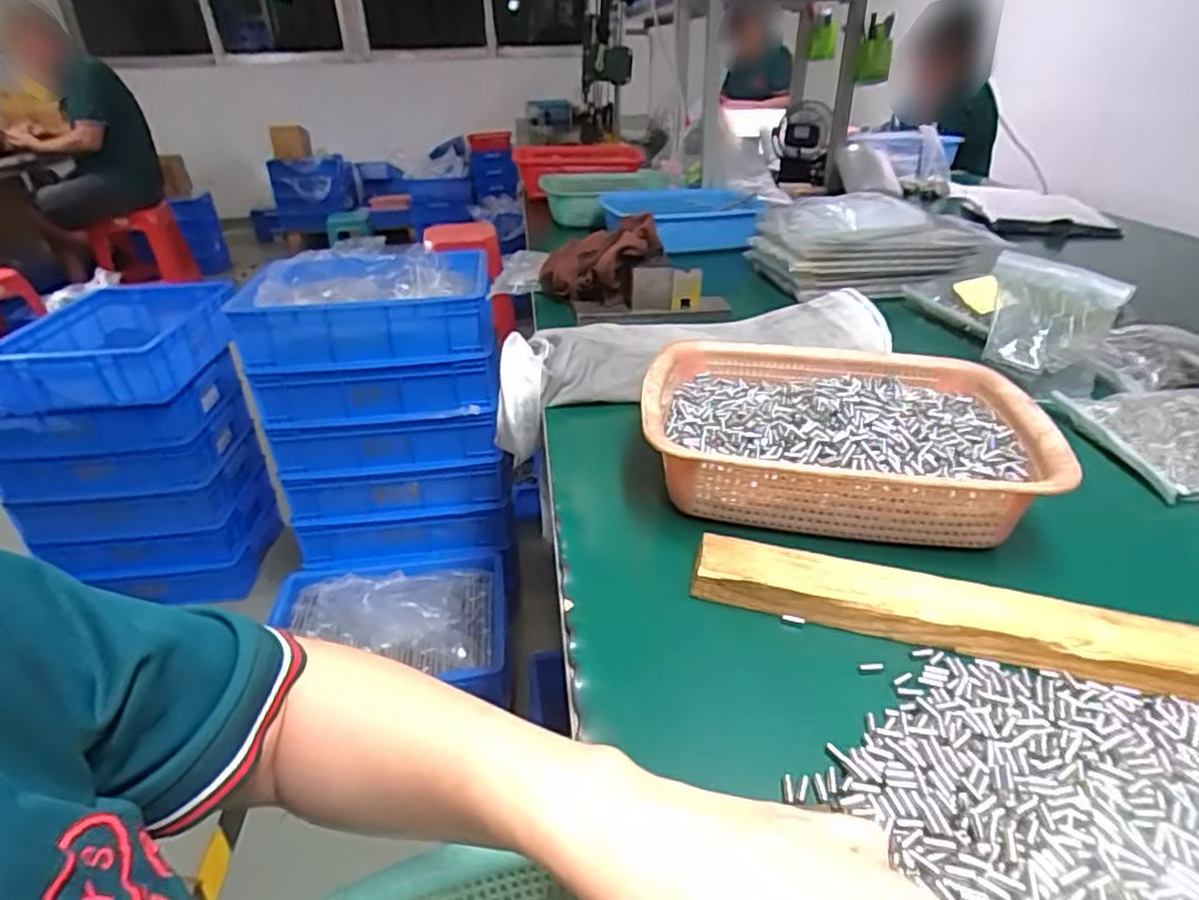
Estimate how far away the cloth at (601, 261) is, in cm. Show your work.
Edge pixels: (542, 288), (660, 241)
Physical span ≈ 17.3 cm
Span in the image = √((660 − 542)² + (288 − 241)²) = 127 px
Focal length ≈ 660 px
Depth = focal length × physical span ÷ span in the image = 660 × 17.3 ÷ 127 = 89.9 cm
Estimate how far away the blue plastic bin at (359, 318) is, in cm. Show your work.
Edge pixels: (224, 313), (489, 293)
Physical span ≈ 45.0 cm
Span in the image = √((489 − 224)² + (313 − 293)²) = 266 px
Depth = focal length × physical span ÷ span in the image = 660 × 45.0 ÷ 266 = 111.7 cm
